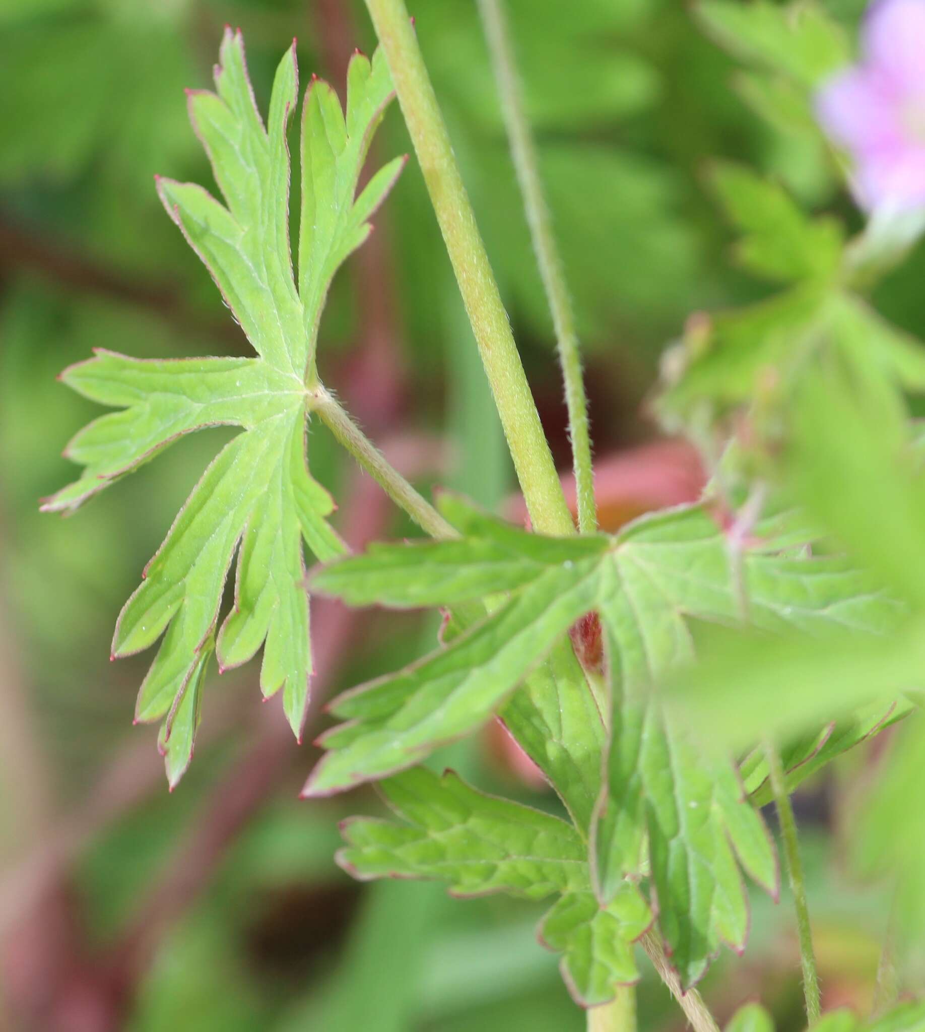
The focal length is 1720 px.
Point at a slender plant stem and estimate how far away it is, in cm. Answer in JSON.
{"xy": [794, 879], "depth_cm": 12.7}
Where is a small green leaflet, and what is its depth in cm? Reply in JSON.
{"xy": [239, 395], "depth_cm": 14.5}
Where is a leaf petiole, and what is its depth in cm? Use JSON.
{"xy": [378, 464], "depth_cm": 13.4}
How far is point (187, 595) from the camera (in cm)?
14.3
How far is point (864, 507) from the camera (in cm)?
10.4
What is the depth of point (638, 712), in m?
0.124
